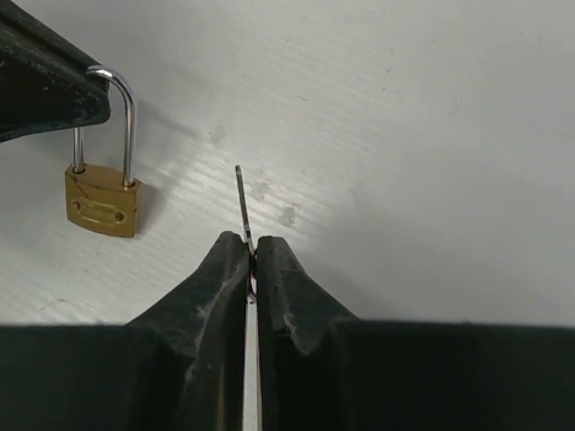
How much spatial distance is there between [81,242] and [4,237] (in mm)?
37

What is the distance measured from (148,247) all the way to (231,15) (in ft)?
0.365

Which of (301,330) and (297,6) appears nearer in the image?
(301,330)

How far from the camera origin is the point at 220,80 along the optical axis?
212 mm

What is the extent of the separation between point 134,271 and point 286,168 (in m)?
0.080

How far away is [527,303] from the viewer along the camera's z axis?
200mm

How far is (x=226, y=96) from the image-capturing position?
8.33 inches

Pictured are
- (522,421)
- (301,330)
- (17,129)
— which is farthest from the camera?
(17,129)

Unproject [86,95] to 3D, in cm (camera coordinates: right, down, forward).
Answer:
(-6.9, -4.2, 16.0)

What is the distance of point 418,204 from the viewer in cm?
20.5

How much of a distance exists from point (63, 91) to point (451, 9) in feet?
0.539

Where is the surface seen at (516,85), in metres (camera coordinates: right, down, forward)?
(0.097, -0.055, 0.206)

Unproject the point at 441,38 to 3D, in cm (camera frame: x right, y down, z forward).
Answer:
(6.7, -7.7, 20.9)

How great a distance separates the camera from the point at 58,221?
211 millimetres

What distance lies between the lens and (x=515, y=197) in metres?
0.203

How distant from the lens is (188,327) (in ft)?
0.253

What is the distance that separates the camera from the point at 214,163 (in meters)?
0.210

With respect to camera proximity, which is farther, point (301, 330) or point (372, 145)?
point (372, 145)

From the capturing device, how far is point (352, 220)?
206 mm

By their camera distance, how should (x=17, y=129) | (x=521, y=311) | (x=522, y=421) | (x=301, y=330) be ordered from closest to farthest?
(x=522, y=421), (x=301, y=330), (x=17, y=129), (x=521, y=311)

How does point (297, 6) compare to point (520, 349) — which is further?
point (297, 6)

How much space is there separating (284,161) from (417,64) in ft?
0.235

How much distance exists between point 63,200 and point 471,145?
7.08 inches
